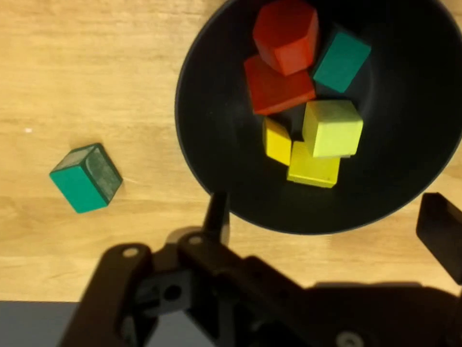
> A vertical line starts at the photo's centre and slides sideways. To reach a side edge without ever crossing the green block at [86, 177], which way should it slide, left or right?
a. right b. left
a
> Copying the photo's arrangement of the green block at [86, 177] and the yellow block at [313, 171] onto a shelf, which side would the green block at [86, 177] occupy, right or left?
a. left b. right
a
> If the wrist turned the camera away from the yellow block at [313, 171], would it be turning right or left?
a. left b. right
a
